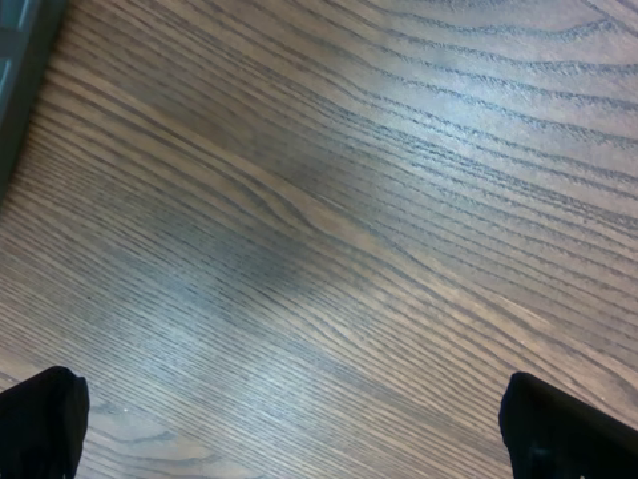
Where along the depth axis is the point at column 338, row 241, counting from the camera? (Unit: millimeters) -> 209
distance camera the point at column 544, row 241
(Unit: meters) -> 0.210
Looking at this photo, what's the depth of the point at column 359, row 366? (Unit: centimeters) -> 23.0
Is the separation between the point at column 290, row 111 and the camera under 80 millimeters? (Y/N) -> N.
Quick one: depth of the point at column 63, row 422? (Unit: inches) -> 3.4
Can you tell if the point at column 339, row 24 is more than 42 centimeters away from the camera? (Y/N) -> N.
